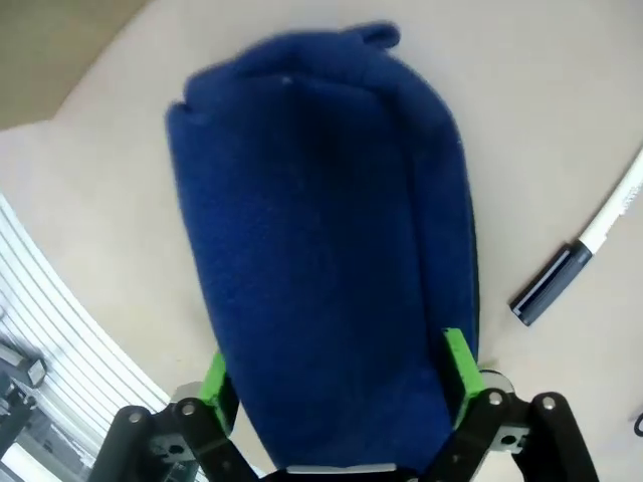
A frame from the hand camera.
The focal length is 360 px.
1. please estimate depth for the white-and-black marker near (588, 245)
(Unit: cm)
I'd say 14.7 cm.
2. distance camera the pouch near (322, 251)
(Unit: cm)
I'd say 10.5 cm.
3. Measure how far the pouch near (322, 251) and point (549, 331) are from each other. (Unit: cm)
My estimate is 14.9 cm.
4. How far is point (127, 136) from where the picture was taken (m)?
Close to 0.145 m.
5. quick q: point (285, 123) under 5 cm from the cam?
No
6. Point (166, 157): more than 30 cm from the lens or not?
No
